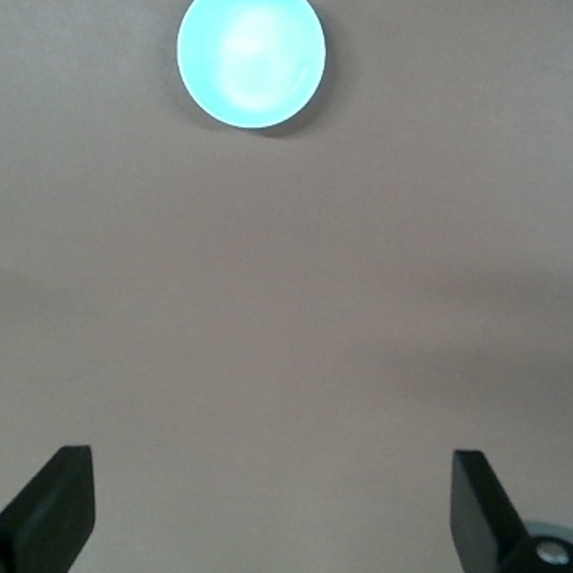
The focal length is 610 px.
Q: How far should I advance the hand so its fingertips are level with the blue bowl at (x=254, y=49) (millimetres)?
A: 387 millimetres
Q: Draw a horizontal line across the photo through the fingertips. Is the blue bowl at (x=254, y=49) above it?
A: yes
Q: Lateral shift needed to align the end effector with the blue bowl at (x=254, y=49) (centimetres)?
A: left: 4.1 centimetres
